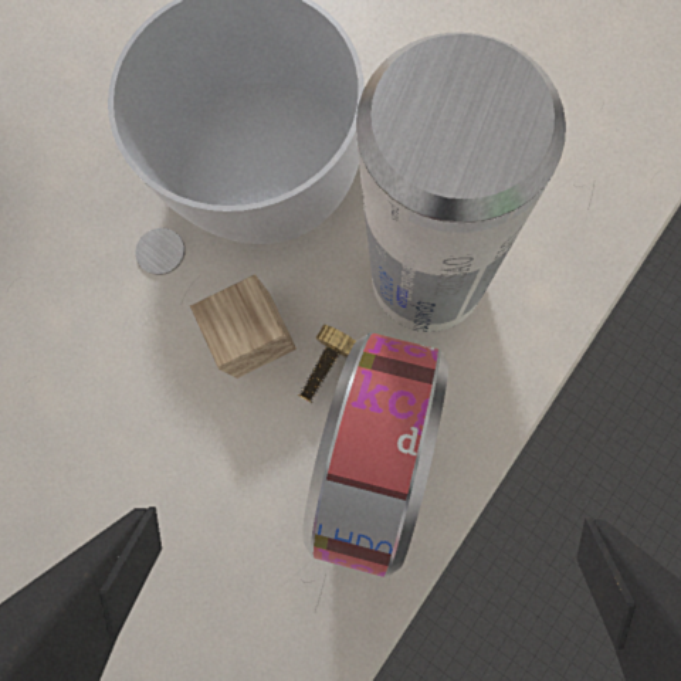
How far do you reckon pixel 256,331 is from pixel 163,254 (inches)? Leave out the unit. 3.0
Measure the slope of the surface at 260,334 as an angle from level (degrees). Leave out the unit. 0
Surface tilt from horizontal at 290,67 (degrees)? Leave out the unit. 76
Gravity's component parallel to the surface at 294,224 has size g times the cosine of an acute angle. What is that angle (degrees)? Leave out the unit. 7
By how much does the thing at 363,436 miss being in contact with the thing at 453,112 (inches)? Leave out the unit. 0.6
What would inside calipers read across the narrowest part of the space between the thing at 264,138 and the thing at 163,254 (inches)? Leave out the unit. 0.5
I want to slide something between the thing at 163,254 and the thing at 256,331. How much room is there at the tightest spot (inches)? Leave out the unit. 1.3
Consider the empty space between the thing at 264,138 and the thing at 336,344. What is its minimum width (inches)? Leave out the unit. 1.7
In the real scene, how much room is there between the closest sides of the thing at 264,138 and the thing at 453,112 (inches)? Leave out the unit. 0.9
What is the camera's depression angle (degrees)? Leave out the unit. 77
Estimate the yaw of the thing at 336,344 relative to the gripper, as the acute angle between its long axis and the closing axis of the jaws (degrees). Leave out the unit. 63
